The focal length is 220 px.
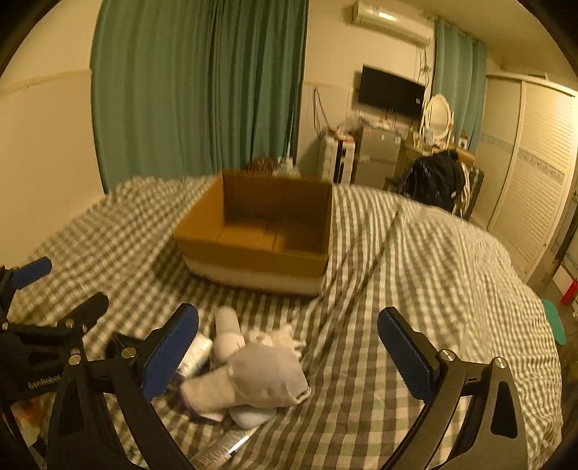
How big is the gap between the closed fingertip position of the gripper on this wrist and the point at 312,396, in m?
0.122

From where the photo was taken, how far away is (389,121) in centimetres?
192.1

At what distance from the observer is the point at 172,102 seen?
1159 millimetres

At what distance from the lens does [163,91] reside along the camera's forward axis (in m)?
1.017

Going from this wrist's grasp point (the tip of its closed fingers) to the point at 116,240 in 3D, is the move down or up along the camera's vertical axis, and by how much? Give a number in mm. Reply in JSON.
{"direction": "up", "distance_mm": 40}

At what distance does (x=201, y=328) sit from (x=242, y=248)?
134 millimetres

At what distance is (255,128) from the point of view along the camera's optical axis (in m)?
2.128

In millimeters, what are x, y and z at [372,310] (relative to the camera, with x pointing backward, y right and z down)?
(-258, 106, 85)

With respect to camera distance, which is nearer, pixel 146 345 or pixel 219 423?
pixel 146 345

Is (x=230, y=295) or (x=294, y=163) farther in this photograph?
(x=294, y=163)

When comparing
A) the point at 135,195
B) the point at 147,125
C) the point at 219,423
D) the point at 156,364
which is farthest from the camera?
the point at 147,125

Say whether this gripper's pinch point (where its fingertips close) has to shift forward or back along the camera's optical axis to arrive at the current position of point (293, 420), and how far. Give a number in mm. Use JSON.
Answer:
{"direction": "forward", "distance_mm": 30}

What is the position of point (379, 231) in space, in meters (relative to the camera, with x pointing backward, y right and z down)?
(-0.445, 0.192, -0.024)

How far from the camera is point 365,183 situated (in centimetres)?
195.4

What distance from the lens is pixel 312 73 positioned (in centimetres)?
173.3

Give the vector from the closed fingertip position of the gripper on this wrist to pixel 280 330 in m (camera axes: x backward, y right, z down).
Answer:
(-0.153, -0.012, 0.080)

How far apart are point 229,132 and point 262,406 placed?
2.411 meters

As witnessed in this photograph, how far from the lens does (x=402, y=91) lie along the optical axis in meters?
1.678

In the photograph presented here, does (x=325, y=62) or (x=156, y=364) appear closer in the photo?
(x=156, y=364)

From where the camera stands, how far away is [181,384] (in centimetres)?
17.8

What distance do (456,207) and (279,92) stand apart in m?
1.936

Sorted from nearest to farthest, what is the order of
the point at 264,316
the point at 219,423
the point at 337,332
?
1. the point at 219,423
2. the point at 337,332
3. the point at 264,316

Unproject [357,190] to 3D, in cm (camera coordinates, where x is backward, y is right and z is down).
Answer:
(-57.2, 18.7, -14.2)

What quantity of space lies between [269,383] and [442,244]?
1.284ft

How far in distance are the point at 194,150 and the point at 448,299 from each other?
2.079m

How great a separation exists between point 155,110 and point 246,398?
149.9 centimetres

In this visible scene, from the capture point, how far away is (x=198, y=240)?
0.281 meters
